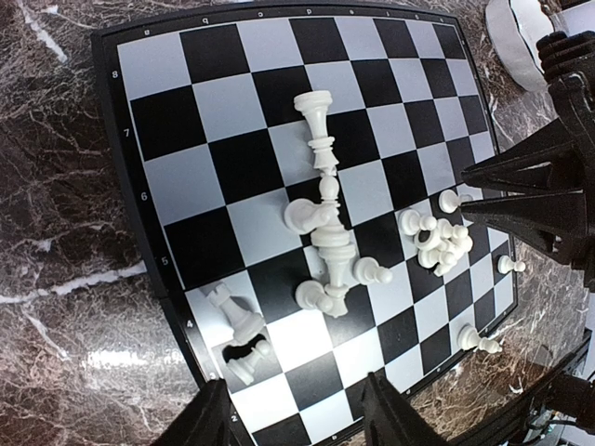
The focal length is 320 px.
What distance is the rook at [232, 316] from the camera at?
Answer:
about 0.143m
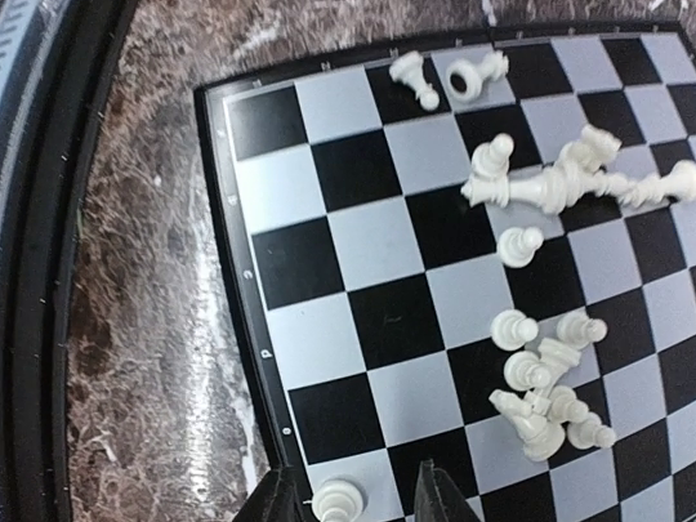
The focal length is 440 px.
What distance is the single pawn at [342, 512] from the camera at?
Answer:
about 0.139m
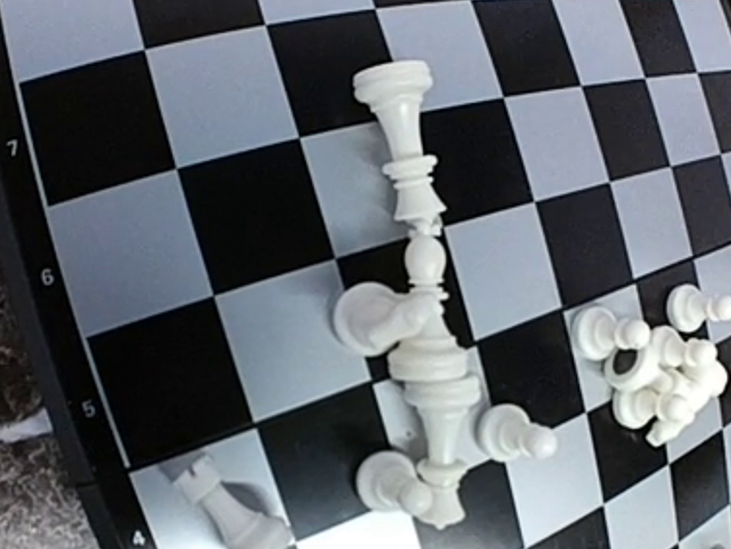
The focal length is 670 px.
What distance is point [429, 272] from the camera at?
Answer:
about 0.158m
